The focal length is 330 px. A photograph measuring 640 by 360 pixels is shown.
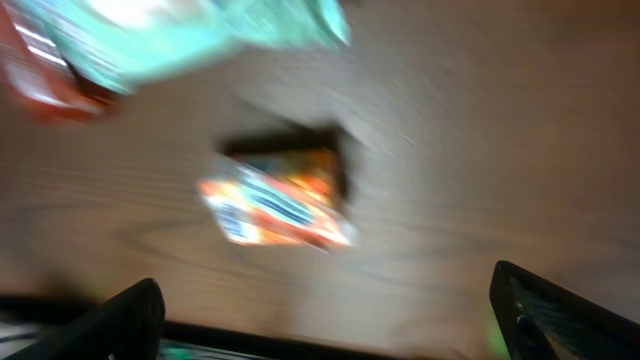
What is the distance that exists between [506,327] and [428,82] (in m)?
0.10

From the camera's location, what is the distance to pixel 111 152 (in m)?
0.22

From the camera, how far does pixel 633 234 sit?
17.8cm

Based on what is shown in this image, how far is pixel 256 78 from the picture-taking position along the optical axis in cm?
16.1

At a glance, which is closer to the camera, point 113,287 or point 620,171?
point 620,171

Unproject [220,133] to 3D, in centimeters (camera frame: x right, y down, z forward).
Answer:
(-5.6, -2.6, 18.8)

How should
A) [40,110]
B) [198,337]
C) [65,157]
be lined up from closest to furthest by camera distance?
[40,110]
[65,157]
[198,337]

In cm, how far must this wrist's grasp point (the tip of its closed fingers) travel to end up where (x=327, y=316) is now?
23.3

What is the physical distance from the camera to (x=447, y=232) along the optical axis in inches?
8.06

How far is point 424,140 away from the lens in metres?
0.17

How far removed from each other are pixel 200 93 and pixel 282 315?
0.24 meters

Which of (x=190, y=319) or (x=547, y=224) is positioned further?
(x=190, y=319)

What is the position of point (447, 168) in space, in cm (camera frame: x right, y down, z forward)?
(7.0, -0.5, 17.4)

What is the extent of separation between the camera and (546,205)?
177 millimetres

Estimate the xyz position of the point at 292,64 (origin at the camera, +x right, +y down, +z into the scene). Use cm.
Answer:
(-1.2, -5.4, 15.3)

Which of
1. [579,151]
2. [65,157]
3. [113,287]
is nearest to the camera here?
[579,151]

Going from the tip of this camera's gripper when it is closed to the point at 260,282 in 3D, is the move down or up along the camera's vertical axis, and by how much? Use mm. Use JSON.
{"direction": "down", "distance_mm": 58}

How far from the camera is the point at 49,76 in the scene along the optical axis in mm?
155

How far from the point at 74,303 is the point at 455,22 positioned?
51.5cm

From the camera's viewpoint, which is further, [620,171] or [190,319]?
[190,319]

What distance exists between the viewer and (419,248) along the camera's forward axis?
8.65 inches

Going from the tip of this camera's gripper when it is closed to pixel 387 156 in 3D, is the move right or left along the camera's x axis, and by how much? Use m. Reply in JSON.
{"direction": "right", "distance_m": 0.038}

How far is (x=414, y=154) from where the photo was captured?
0.17 meters

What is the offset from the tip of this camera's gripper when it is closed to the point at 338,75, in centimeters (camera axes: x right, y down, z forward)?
(1.0, -8.3, 5.7)

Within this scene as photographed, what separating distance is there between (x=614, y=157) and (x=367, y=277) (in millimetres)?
168

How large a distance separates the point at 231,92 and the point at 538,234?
0.637ft

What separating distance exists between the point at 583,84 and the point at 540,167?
0.145ft
